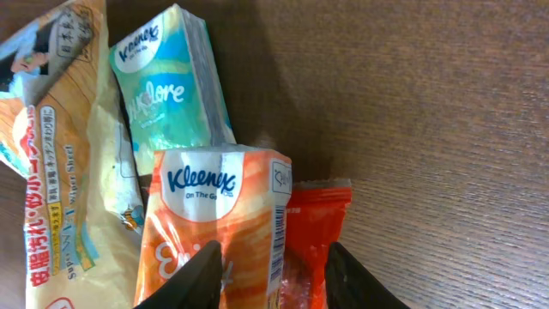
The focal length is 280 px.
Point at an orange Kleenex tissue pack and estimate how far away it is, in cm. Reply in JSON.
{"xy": [221, 185], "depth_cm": 9.2}
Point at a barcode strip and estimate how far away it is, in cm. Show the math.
Location: (277, 260)
Endpoints: (275, 279), (281, 206)
Size in the image = sqrt((281 - 275)^2 + (279 - 206)^2) = 73 px
Real size: about 2.5 cm
Depth = focal length * real size / size in the image = 280 * 2.5 / 73 = 9.6 cm
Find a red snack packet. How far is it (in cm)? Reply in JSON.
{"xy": [319, 202], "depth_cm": 11.4}
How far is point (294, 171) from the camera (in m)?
0.14
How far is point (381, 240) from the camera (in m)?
0.13
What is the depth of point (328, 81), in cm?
13.5
